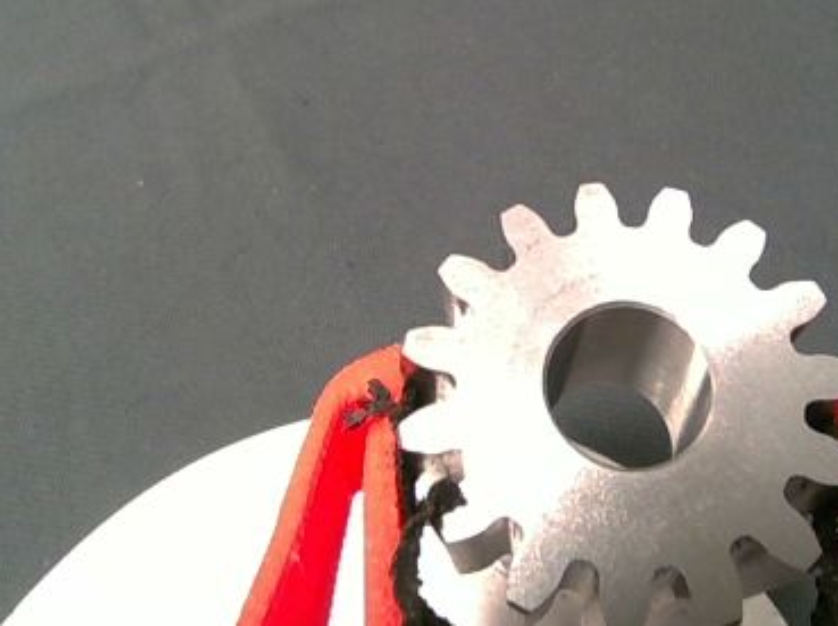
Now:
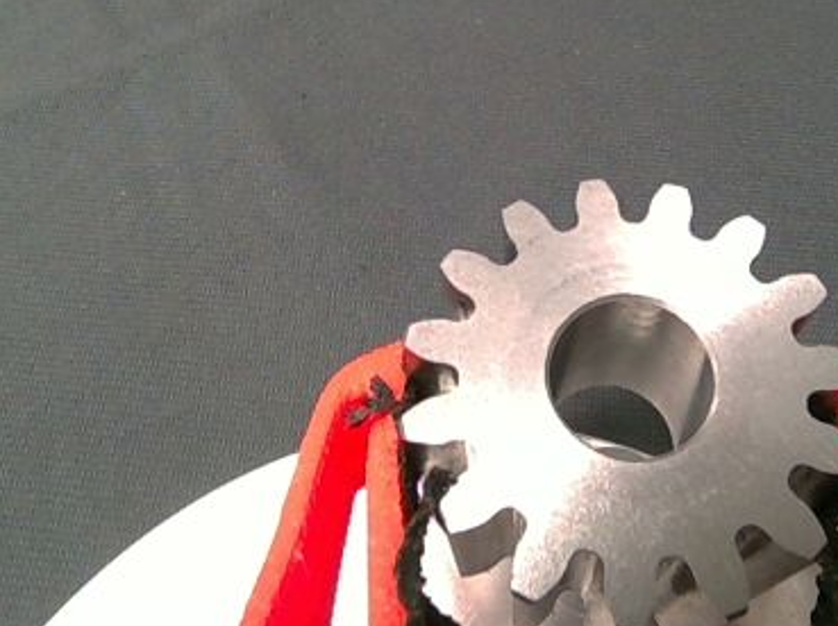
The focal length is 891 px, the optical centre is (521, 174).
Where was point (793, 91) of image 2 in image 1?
[751, 124]
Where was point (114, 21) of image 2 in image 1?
[137, 19]
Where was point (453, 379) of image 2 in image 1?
moved
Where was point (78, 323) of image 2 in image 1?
[97, 298]
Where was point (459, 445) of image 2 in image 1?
moved
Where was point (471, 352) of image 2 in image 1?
moved
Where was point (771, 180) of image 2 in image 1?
[722, 206]
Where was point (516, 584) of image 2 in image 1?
moved
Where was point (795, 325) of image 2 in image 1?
on the gripper
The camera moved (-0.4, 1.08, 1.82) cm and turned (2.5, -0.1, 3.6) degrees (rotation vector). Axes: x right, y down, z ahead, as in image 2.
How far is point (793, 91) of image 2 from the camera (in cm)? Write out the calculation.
Same point in image 1: (751, 124)
Lens distortion: small
Without the rotation = (751, 124) rotated by (-2.5, 0.1, -3.6) degrees = (750, 149)
Parallax in y = 149 - 91 = 58 px
Pixels from centre = 149 - 174 = -25 px
Depth = (focal length * move down - pixels from centre * move ahead) / parallax = (891 * 1.08 - (-25) * 1.82) / 58 = (962.28 - (-45.5)) / 58 = 1007.78 / 58 = 17.4 cm
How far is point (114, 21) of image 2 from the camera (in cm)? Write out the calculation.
Same point in image 1: (137, 19)
Lens distortion: small
Without the rotation = (137, 19) rotated by (-2.5, 0.1, -3.6) degrees = (133, 83)
Parallax in y = 83 - 21 = 62 px
Pixels from centre = 83 - 174 = -91 px
Depth = (focal length * move down - pixels from centre * move ahead) / parallax = (891 * 1.08 - (-91) * 1.82) / 62 = (962.28 - (-165.62)) / 62 = 1127.9 / 62 = 18.2 cm
